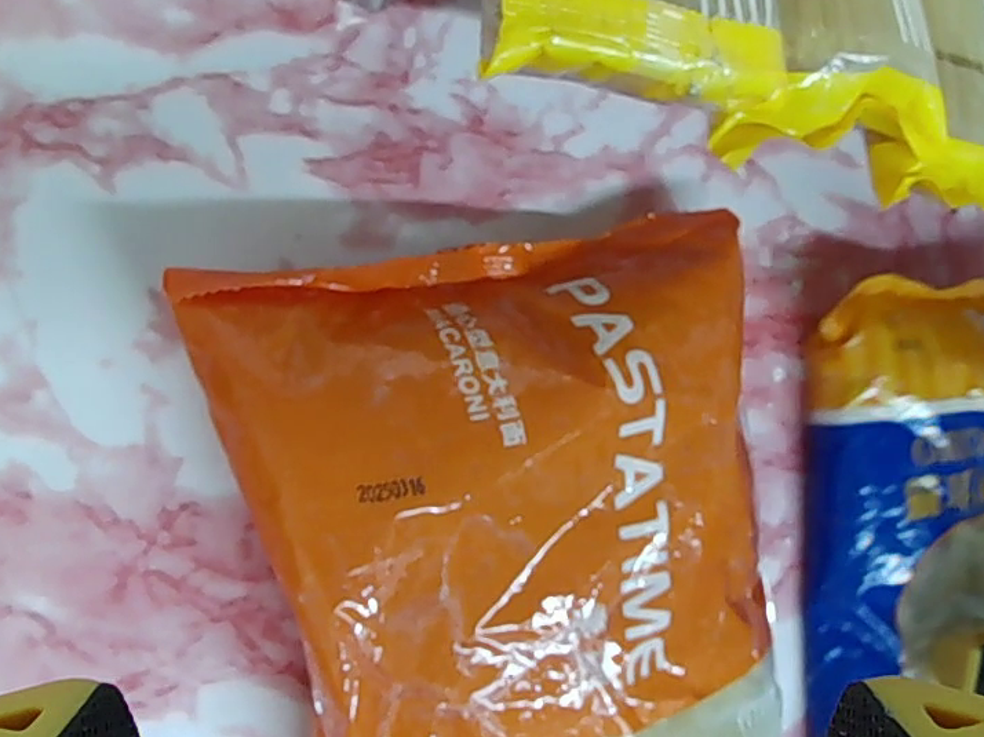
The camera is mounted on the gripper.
How far is the orange bag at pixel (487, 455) beyond where the jaws currently end, along the gripper axis?
120mm
The orange bag sideways from the fingers: how far?
Right 13mm
